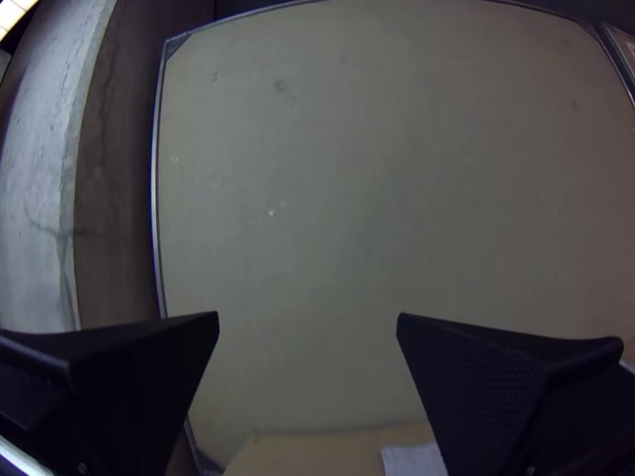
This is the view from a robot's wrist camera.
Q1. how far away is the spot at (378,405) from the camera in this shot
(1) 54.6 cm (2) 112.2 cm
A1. (1) 54.6 cm

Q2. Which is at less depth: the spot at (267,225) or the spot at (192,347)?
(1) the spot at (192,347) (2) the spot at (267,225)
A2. (1) the spot at (192,347)

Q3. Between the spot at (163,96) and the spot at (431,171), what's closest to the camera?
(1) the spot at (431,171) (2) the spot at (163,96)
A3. (1) the spot at (431,171)

